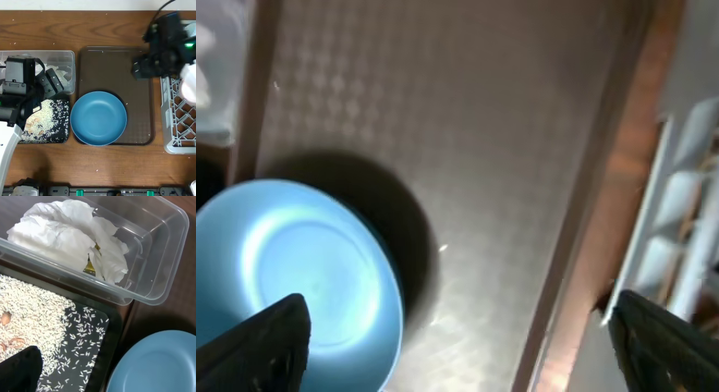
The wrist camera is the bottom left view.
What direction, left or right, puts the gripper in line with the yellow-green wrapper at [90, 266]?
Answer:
left
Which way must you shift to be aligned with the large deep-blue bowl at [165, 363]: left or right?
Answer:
right
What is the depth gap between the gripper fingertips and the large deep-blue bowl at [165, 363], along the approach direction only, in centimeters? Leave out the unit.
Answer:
16.1
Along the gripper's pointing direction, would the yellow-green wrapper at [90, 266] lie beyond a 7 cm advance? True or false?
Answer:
True.
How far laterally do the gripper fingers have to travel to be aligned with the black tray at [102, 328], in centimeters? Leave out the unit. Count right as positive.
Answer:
-2.9
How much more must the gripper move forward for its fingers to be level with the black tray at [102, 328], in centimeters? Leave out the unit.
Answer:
16.8
